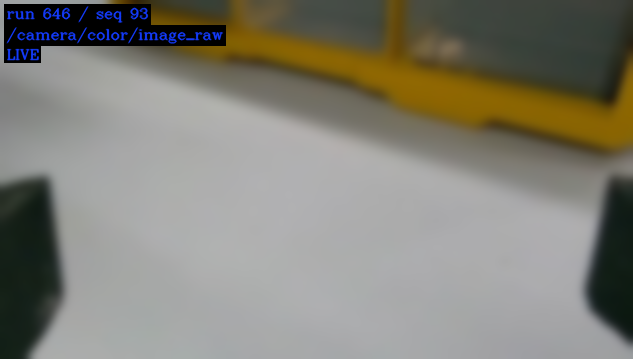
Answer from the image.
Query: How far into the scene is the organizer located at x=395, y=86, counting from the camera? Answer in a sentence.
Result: Its depth is about 32.0 cm.
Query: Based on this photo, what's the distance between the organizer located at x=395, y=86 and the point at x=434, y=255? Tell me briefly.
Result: Around 12.7 cm.
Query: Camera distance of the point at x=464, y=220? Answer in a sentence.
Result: Its depth is about 24.3 cm.
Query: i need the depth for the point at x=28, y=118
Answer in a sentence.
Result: It's about 34.0 cm away.
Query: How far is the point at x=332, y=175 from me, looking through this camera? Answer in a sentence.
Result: I'd say 27.5 cm.
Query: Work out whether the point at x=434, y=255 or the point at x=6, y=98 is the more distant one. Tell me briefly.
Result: Farther: the point at x=6, y=98
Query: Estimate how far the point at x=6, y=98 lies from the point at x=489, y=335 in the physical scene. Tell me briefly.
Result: Roughly 34.8 cm.
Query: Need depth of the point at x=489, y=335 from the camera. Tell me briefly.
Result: Roughly 19.4 cm from the viewpoint.
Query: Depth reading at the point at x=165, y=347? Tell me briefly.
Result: 19.4 cm.
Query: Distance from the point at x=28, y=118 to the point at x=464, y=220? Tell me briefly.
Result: Somewhere around 27.8 cm.
